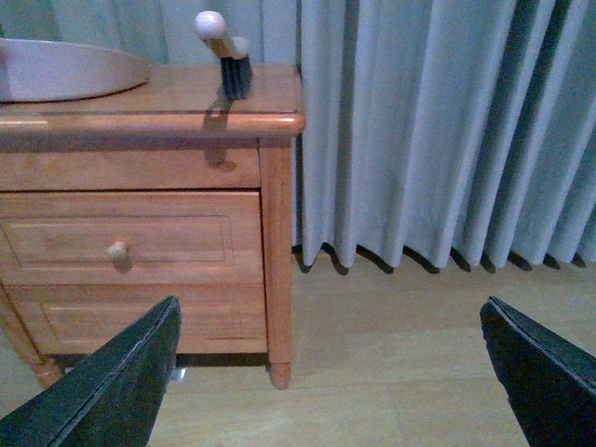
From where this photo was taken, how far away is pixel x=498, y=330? 9.3cm
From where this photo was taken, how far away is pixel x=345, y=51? 71.6cm
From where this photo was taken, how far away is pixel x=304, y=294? 95.7cm
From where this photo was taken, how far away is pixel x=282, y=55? 71.4cm
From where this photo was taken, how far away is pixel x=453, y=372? 74.0cm
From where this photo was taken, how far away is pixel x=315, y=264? 106.7cm
